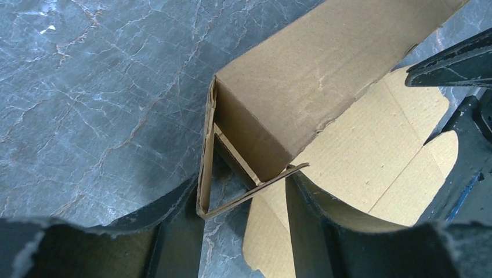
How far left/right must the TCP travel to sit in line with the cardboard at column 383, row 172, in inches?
About 5.1 in right.
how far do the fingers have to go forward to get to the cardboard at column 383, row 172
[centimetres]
4.6 cm or so.
